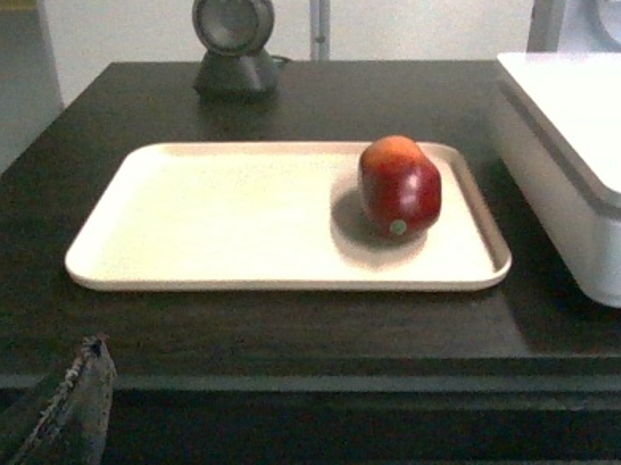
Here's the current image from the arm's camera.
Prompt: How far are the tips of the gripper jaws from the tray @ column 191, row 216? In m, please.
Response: 0.420

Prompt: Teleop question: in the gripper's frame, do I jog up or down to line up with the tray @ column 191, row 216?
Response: down

